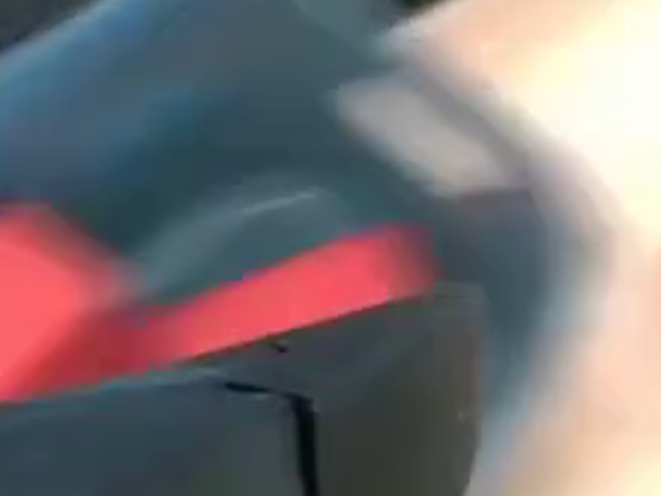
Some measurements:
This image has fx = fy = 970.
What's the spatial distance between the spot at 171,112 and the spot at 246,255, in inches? 1.4 inches.
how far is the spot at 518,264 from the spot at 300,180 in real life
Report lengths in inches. 2.4 inches.
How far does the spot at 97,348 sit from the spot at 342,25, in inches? 2.8 inches.
